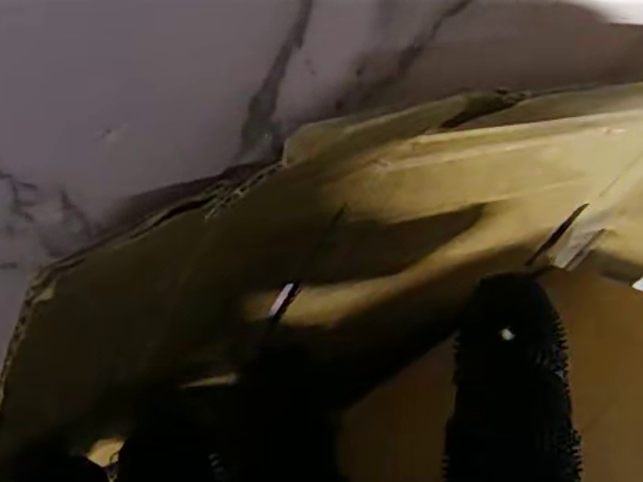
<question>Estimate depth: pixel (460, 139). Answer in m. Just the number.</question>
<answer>0.12</answer>
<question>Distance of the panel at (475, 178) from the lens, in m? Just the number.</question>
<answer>0.12</answer>
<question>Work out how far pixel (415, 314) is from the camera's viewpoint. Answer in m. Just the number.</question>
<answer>0.14</answer>
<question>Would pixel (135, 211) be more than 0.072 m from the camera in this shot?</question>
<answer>yes</answer>
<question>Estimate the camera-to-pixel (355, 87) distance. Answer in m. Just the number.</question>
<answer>0.11</answer>
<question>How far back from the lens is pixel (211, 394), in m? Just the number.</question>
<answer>0.12</answer>
